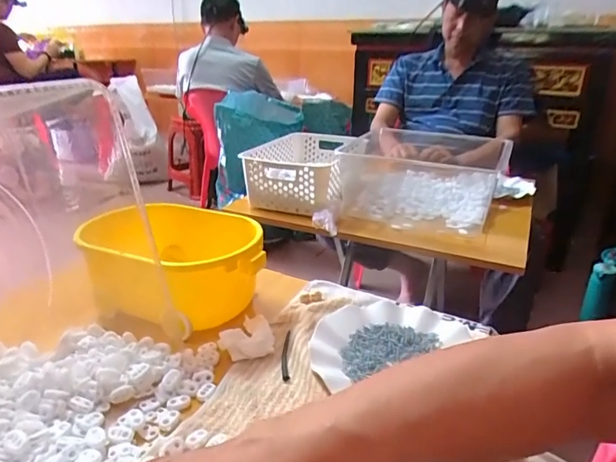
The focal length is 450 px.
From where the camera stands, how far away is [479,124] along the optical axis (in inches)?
60.17

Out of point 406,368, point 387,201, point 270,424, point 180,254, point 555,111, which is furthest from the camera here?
point 555,111

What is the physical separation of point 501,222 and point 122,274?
0.787 m

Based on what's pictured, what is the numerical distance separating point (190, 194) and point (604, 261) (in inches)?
79.66

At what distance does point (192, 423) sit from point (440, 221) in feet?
2.181

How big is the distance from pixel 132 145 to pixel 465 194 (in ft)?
7.443

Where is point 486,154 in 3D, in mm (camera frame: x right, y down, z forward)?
(566, -243, 1439)

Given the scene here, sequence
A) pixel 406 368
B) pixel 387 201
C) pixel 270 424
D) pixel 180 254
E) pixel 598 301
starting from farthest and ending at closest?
pixel 598 301, pixel 387 201, pixel 180 254, pixel 406 368, pixel 270 424

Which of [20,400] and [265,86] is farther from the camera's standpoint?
[265,86]

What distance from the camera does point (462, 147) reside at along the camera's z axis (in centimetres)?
144.8

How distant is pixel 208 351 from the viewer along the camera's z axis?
512 millimetres

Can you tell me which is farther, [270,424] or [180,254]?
[180,254]

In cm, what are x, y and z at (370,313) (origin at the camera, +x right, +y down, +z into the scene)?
(7.8, 10.2, 56.5)

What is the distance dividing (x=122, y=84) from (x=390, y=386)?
2.771 metres

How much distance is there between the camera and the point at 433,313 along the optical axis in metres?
0.572

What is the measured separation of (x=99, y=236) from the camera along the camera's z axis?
533mm

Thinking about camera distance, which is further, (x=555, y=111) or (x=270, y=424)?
(x=555, y=111)

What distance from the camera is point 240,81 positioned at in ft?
6.424

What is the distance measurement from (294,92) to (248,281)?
2.239 m

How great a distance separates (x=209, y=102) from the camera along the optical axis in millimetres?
1871

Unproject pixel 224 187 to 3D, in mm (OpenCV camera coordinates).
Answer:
(-337, -176, 1831)

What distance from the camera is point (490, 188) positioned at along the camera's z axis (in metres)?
1.003

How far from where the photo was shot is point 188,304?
505mm
